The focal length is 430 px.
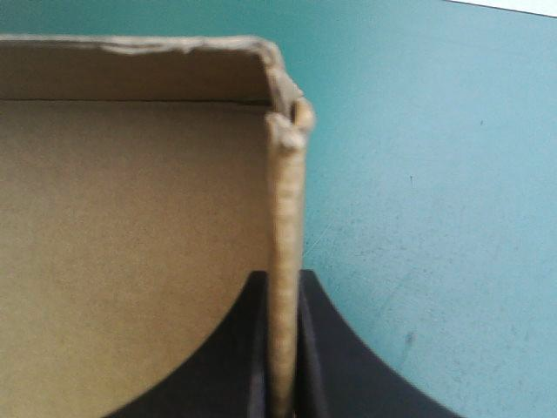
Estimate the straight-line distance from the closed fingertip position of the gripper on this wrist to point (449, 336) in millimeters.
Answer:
291

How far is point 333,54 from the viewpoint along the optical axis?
47.8 cm

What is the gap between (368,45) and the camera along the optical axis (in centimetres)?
47.3

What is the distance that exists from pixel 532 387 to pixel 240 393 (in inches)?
14.25

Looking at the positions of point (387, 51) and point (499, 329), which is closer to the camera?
point (499, 329)

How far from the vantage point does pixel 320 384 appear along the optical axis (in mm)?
69

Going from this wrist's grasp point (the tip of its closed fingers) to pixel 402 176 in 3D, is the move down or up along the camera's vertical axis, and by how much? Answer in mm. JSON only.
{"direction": "up", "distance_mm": 44}

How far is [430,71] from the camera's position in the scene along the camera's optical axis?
1.469ft

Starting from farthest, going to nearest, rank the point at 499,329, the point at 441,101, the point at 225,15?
the point at 225,15, the point at 441,101, the point at 499,329

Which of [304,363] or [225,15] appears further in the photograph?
[225,15]

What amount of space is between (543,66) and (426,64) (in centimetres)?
10.9

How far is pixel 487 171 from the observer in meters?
0.401

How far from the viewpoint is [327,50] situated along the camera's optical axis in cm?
48.1

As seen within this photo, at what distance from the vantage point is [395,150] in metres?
0.425

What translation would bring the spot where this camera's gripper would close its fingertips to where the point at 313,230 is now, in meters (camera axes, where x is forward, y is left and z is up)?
(0.290, -0.034, -0.008)

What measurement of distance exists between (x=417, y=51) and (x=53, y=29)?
46.4 centimetres

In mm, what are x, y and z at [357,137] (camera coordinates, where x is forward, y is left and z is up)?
(438, -81, 53)

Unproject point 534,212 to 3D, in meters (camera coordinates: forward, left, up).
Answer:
(0.382, -0.226, -0.020)

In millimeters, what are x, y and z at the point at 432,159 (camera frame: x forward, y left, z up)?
(415, -149, 28)

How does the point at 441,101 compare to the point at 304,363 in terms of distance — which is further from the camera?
the point at 441,101

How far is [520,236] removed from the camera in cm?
37.7

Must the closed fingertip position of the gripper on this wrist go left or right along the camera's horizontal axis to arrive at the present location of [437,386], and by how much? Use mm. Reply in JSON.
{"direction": "right", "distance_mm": 127}

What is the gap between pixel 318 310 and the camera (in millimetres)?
97

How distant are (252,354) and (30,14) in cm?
67.2

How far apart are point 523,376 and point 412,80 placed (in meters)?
0.286

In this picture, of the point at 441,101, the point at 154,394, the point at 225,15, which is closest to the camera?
the point at 154,394

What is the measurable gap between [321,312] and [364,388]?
0.097 ft
